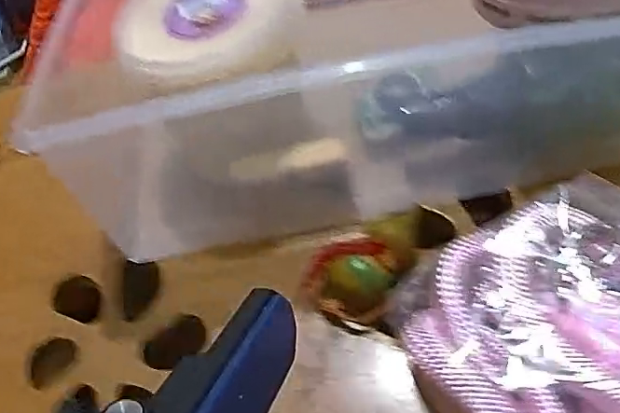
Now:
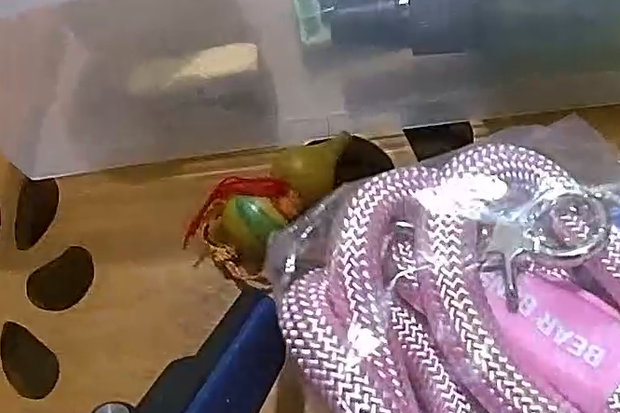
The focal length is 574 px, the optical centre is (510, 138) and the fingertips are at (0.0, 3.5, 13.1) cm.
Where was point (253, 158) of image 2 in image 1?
[339, 230]
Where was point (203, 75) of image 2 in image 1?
[297, 165]
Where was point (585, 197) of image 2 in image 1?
[610, 235]
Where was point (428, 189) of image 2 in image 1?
[495, 242]
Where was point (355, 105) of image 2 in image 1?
[415, 182]
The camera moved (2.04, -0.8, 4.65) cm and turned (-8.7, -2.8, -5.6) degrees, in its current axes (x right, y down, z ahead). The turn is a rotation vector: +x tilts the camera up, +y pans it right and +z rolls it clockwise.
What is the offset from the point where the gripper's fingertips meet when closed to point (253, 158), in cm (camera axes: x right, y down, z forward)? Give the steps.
Match in image 1: (339, 230)
Lens distortion: too large to triangulate
Depth by eye ≈ 15.0 cm
Right of the camera ≈ -7.3 cm
Down from the camera ≈ 0.6 cm
Offset = (right, down, depth) − fingertips = (-7.3, 0.6, 15.0) − (0.0, 3.5, 13.1) = (-7.3, -2.9, 1.9) cm
Between the fingers? no
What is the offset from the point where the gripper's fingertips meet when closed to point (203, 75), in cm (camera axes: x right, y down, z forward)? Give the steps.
Match in image 1: (297, 165)
Lens distortion: too large to triangulate
Depth by eye ≈ 11.8 cm
Right of the camera ≈ -7.1 cm
Down from the camera ≈ -1.5 cm
Offset = (right, down, depth) − fingertips = (-7.1, -1.5, 11.8) − (0.0, 3.5, 13.1) = (-7.1, -5.0, -1.3) cm
Between the fingers? no
